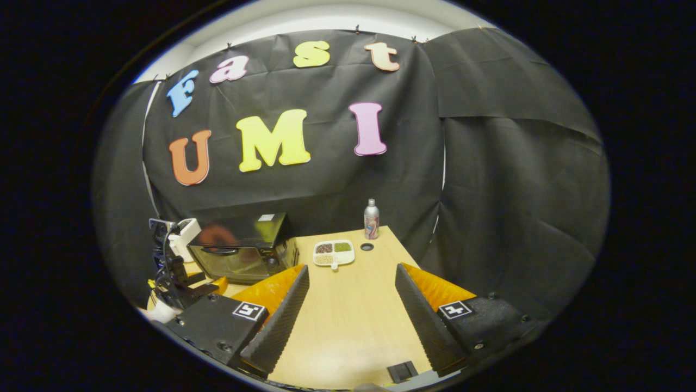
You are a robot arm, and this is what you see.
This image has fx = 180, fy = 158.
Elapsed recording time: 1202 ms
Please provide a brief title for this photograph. Gripper View of a Tabletop Workspace
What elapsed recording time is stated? The stated elapsed recording time is 1202 ms.
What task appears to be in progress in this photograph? A gripper appears to be positioned over a table to manipulate the items on it, although the exact task is not clear.
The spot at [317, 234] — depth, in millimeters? The spot at [317, 234] appears at a camera distance of 889 mm.
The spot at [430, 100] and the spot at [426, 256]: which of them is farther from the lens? Depth comparison of the spot at [430, 100] and the spot at [426, 256]: the farther is the spot at [426, 256].
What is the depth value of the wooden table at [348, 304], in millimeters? The wooden table at [348, 304] lies at roughly 406 mm from the camera.
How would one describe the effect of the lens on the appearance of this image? The image has strong fisheye distortion, with a rounded view surrounded by black borders.
